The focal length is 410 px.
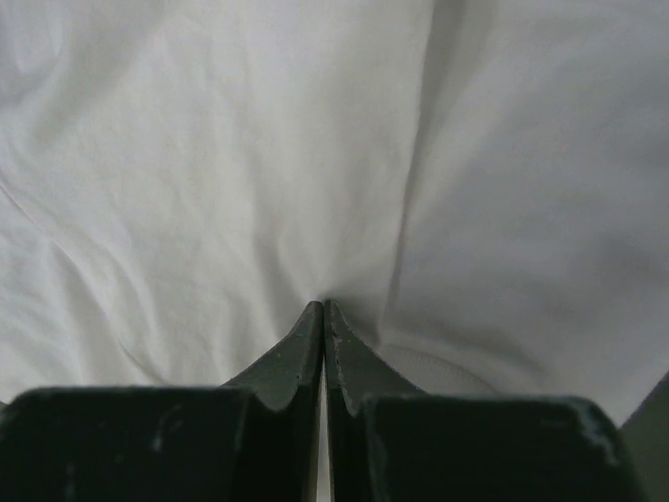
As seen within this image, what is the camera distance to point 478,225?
0.413 feet

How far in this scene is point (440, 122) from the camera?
12.0cm

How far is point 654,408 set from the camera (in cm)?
13.0

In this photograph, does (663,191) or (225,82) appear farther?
(225,82)

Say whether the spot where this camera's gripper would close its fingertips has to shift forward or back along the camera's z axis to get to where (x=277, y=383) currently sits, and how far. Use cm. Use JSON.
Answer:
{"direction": "back", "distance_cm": 7.2}

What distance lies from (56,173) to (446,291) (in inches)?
6.09

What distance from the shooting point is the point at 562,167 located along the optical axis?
0.375 ft

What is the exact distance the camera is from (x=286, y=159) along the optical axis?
0.449 ft

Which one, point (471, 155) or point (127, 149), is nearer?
point (471, 155)

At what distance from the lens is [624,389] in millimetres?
130

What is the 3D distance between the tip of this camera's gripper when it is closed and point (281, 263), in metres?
0.02

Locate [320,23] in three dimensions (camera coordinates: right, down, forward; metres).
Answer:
(-0.004, -0.069, 0.122)

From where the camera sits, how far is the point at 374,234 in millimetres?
136

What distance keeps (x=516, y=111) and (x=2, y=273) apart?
0.714 feet

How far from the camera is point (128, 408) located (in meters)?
0.03

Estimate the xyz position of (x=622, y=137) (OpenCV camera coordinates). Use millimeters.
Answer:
(76, -31, 107)

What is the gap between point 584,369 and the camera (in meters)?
0.13

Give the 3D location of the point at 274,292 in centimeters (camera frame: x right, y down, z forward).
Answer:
(-2.2, 1.4, 15.3)

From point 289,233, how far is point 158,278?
0.197ft

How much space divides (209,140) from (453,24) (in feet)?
0.28

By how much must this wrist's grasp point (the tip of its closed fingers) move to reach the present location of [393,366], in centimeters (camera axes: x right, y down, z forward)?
(2.5, 2.0, -0.4)

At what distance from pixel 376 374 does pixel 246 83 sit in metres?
0.10

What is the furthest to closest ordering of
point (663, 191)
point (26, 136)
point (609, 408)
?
point (26, 136) → point (609, 408) → point (663, 191)

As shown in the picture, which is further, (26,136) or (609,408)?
(26,136)

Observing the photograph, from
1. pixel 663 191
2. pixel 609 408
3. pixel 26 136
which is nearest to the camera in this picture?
pixel 663 191

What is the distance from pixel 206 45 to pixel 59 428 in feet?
0.43

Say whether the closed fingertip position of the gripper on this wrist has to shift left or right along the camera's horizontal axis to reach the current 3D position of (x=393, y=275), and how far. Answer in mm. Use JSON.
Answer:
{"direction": "right", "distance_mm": 24}
